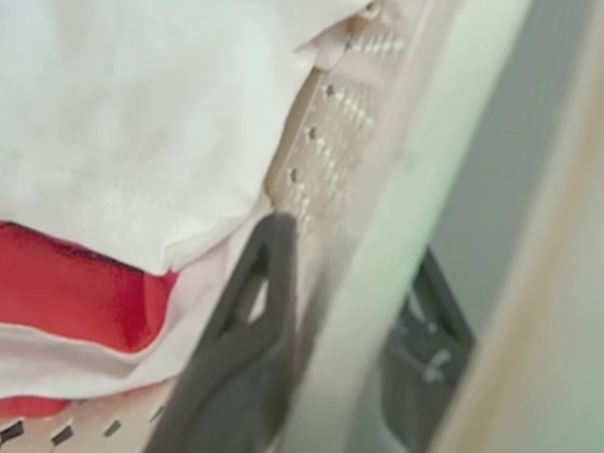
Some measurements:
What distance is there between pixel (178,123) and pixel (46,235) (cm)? Roughly 4.8 cm in a straight line.
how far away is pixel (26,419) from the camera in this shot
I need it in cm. 20.7 cm from the camera.
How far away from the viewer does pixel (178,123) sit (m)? About 0.195 m.
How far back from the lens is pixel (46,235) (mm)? I'd say 197 mm.
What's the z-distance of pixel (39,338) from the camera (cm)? 19.8 cm from the camera.
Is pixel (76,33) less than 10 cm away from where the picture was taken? No
